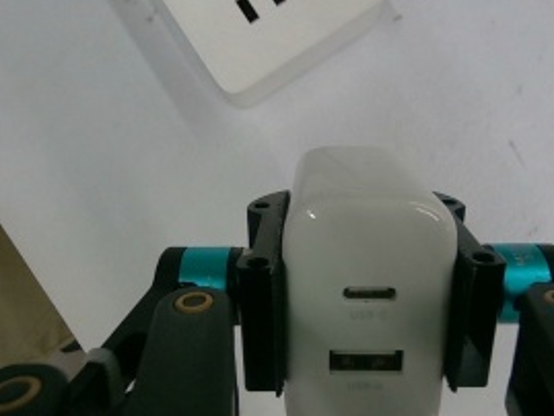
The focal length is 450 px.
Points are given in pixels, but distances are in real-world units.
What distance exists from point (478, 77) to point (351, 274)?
0.18 m

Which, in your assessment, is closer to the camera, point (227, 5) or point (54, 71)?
point (227, 5)

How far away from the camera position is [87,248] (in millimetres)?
231

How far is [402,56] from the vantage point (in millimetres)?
218

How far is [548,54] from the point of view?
0.21 meters

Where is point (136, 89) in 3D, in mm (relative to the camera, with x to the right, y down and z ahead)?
(-70, -59, 228)

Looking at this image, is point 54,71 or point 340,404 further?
point 54,71

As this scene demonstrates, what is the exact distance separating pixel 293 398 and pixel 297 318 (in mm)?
18

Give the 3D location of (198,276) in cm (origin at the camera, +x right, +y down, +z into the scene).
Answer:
(-1.5, 1.3, 8.7)

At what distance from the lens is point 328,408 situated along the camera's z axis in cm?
8.8

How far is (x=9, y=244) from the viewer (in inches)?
14.10

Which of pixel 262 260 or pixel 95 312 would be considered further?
pixel 95 312

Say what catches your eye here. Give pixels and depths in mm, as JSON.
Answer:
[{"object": "white charger block", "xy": [367, 305], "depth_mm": 81}]

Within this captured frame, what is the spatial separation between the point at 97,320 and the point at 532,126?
0.780ft

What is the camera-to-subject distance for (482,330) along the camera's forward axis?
7.9cm

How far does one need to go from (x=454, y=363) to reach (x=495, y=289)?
0.056ft

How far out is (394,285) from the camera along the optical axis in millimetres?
80

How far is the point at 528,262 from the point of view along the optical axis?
0.274 ft
